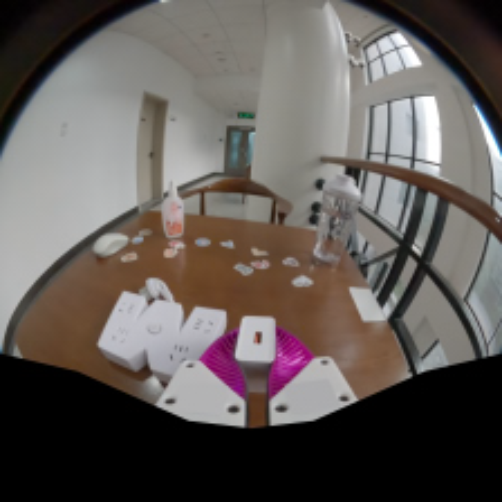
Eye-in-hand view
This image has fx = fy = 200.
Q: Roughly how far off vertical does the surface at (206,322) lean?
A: 87 degrees.
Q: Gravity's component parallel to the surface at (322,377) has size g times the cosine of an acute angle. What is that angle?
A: 65 degrees.
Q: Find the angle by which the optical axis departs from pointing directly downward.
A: 62 degrees.
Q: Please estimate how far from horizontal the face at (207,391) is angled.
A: 25 degrees.
